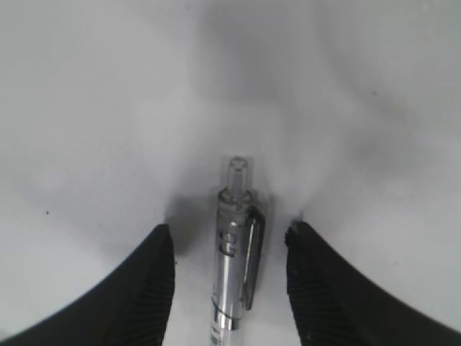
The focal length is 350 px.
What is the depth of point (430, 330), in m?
0.062
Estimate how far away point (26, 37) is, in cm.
9.6
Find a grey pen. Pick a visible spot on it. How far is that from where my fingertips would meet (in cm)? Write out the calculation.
Where the fingertips would meet: pixel (228, 233), depth ≈ 12.1 cm
Grey pen: pixel (234, 249), depth ≈ 11.3 cm
Forward = object depth − fingertip depth = 11.3 − 12.1 = -0.8 cm
Right of the fingertips ≈ 0.2 cm
Down from the fingertips ≈ 0.3 cm
Distance = √(forward² + right² + down²) = √((-0.8)² + 0.2² + 0.3²) = 0.9 cm
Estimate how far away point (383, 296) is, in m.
0.075
